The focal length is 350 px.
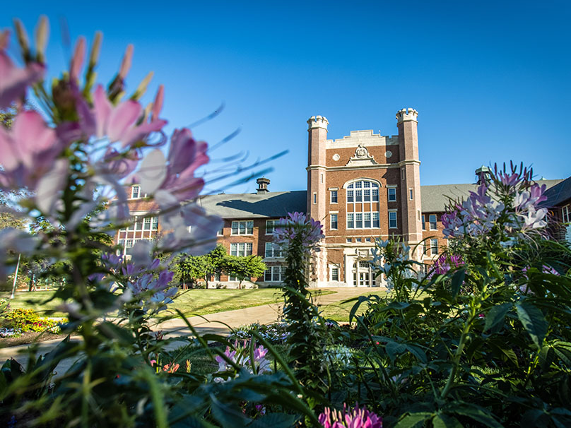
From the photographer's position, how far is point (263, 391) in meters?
0.52

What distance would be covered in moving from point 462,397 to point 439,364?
0.22 meters

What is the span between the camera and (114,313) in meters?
0.67

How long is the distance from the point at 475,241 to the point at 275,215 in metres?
29.6

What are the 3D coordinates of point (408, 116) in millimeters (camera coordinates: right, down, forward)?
(9373, -7390, 26989)

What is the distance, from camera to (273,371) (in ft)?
4.45

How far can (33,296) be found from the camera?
629mm

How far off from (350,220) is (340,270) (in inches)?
160

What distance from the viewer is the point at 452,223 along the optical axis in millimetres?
1859

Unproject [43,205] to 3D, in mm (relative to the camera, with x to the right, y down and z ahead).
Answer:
(-265, -9, 377)

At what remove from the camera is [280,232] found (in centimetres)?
145

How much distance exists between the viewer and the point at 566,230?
223 cm

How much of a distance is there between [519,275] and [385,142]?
2853 cm

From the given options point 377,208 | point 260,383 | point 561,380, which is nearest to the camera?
point 260,383

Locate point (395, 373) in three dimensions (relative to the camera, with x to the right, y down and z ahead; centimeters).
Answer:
(38, 55, 121)

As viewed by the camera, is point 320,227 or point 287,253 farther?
point 320,227

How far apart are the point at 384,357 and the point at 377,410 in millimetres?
300

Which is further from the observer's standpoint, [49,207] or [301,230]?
[301,230]

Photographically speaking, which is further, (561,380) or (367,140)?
(367,140)

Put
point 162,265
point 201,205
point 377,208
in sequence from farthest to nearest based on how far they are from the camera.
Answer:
1. point 377,208
2. point 162,265
3. point 201,205

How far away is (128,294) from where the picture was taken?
0.55m

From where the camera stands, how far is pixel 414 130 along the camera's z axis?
1061 inches

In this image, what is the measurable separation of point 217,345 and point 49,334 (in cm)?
328
